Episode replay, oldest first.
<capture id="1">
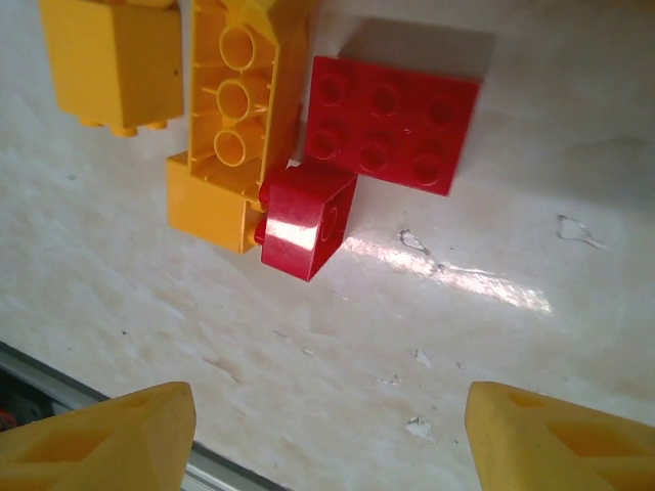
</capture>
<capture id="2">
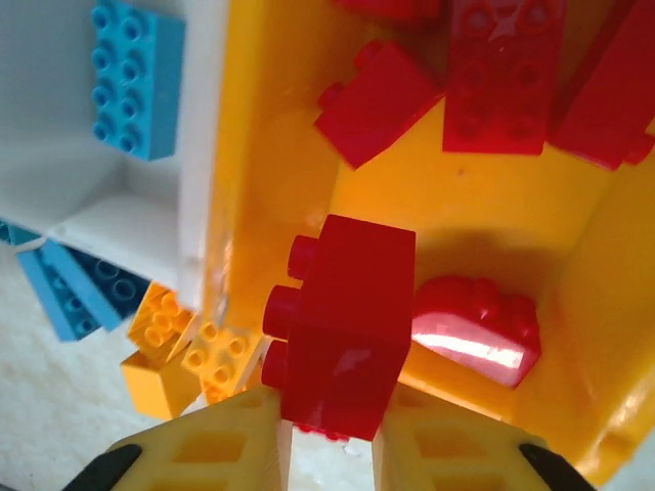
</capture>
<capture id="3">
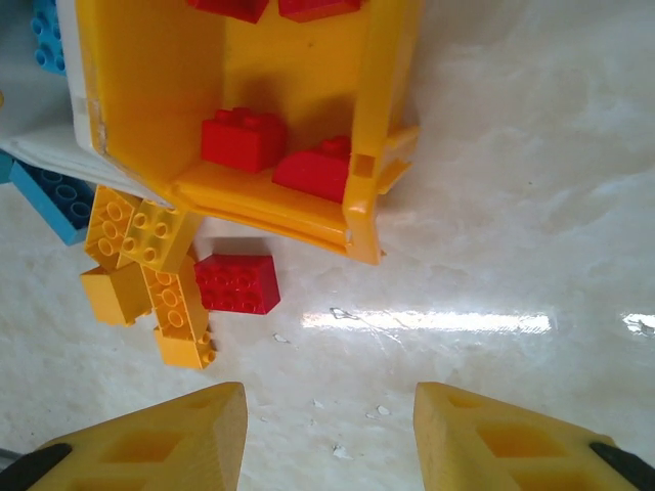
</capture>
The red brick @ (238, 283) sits 15.8 cm from the gripper's fingertips.
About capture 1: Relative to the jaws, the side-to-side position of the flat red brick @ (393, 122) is 1.8 cm right.
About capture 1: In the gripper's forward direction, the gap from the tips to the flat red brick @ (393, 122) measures 5.1 cm.
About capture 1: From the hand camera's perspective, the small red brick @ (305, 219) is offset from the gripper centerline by 2.6 cm up.
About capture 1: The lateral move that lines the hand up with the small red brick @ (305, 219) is 0.7 cm left.
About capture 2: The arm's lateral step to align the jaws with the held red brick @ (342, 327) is 0.2 cm right.
